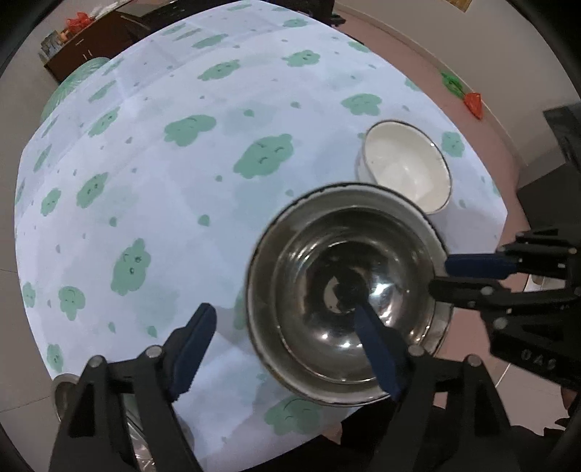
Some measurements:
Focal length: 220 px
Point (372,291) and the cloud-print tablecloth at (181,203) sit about 19.9 centimetres from each other.
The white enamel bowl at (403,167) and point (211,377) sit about 31.1 centimetres from each other.
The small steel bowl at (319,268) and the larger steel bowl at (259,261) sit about 4.9 centimetres from each other.
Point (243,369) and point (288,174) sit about 19.7 centimetres from each other.
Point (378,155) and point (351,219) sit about 12.8 centimetres from each other.
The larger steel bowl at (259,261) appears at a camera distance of 13.9 centimetres.
